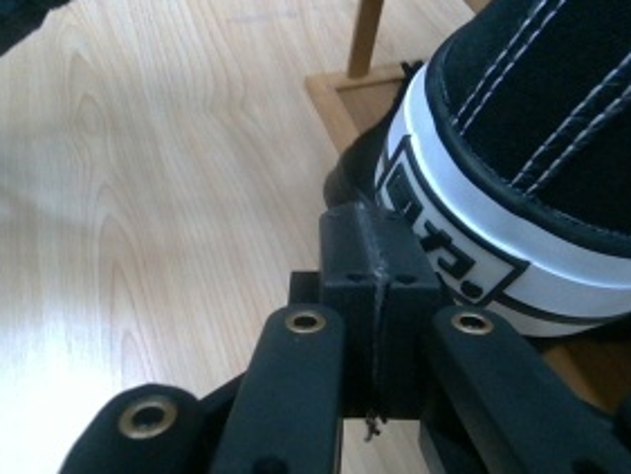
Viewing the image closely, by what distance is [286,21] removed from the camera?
0.476 m

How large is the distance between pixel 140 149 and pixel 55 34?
0.545ft

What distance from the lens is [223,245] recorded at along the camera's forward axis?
0.336 meters

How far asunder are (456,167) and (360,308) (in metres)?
0.059

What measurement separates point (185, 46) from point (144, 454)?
451mm

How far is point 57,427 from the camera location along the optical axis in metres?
0.266

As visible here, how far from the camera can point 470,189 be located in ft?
0.407

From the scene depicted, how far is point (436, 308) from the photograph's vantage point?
8.4 cm

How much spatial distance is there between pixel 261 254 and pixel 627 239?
0.245m

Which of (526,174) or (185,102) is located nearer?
(526,174)

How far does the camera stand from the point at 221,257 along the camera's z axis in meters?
0.331

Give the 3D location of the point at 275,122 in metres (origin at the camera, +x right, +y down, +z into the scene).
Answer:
(-0.034, -0.095, 0.402)

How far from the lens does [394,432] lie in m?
0.283

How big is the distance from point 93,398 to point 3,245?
0.410ft

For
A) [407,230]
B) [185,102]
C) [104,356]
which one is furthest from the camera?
[185,102]

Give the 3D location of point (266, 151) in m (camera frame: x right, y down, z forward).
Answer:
(-0.039, -0.068, 0.385)

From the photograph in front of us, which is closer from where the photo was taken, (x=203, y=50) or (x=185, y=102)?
(x=185, y=102)

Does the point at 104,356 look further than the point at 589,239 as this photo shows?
Yes

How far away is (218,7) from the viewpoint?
47.8 cm

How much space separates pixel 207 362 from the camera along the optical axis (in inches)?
11.54

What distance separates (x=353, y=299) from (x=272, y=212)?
27.4 cm

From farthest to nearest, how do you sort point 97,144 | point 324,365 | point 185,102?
point 185,102
point 97,144
point 324,365

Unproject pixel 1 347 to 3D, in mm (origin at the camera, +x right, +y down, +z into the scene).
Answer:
(-185, 65, 285)
